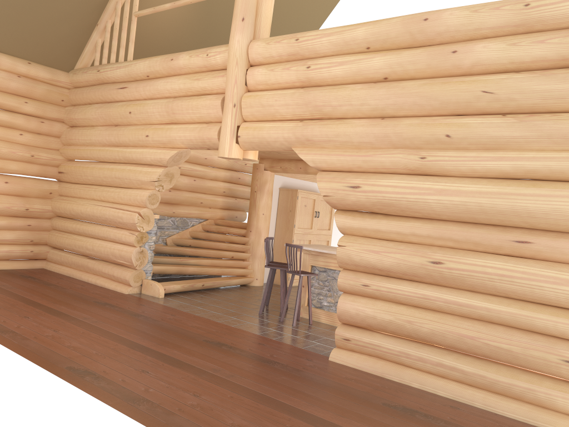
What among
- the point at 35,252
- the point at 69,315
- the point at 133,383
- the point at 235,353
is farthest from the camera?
the point at 35,252

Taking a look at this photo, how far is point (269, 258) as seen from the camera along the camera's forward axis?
897 centimetres

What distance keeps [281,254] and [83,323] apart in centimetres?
610

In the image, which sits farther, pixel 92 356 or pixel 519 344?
pixel 92 356

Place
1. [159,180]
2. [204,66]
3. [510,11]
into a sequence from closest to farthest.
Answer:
[510,11]
[204,66]
[159,180]

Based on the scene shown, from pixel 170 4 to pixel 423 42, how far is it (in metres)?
5.26

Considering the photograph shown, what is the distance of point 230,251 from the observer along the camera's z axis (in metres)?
11.9

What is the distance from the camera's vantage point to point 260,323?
799cm

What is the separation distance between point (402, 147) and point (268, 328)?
3.50m

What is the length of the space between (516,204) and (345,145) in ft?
7.61

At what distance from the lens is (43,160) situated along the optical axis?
10.7m

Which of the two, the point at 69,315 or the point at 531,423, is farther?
the point at 69,315

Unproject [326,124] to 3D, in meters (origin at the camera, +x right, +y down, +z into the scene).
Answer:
(0.58, -1.22, 6.76)

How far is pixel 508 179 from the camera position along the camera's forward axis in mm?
5397

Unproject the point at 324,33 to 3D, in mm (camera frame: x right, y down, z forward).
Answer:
(556, -2516, 6897)

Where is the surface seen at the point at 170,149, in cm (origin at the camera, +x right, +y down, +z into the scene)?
(-203, -113, 878)

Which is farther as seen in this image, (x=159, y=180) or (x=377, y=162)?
(x=159, y=180)

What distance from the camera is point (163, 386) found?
16.0 ft

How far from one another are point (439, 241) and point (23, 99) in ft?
29.3

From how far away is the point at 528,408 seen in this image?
5.02 meters

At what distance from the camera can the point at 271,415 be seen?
4.48 metres

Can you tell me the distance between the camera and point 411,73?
6.17 metres

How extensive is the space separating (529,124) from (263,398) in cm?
394
